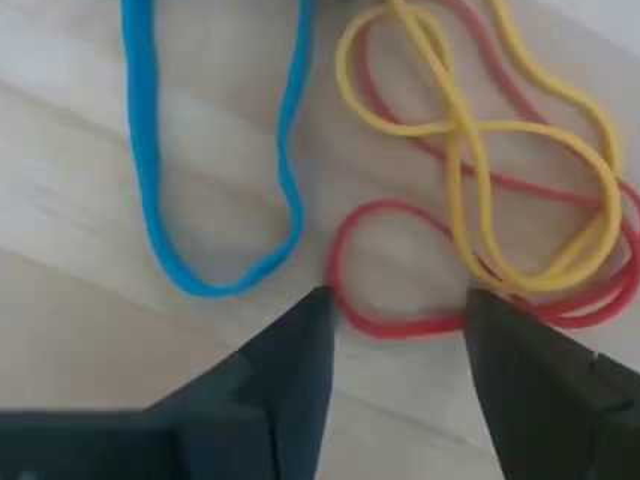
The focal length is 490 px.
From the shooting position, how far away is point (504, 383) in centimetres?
7.6

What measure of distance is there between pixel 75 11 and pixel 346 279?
0.059 metres

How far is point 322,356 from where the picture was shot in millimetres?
87

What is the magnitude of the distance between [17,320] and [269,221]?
0.048m

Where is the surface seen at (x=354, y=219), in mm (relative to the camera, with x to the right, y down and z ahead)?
(6, -3, 83)

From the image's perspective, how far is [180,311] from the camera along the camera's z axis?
3.45 inches

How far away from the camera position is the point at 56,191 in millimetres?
82

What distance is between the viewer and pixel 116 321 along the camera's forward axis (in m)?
0.088

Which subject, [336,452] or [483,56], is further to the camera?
[336,452]

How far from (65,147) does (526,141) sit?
0.075 m

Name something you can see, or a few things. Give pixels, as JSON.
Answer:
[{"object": "yellow band", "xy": [540, 192]}, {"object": "blue band", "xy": [177, 192]}]

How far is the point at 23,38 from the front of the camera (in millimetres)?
76

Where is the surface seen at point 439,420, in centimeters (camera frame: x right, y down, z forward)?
(2.4, 3.5, 9.4)

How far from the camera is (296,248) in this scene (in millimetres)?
85

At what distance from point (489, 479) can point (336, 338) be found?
4.5 cm

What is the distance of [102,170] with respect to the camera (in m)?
0.081
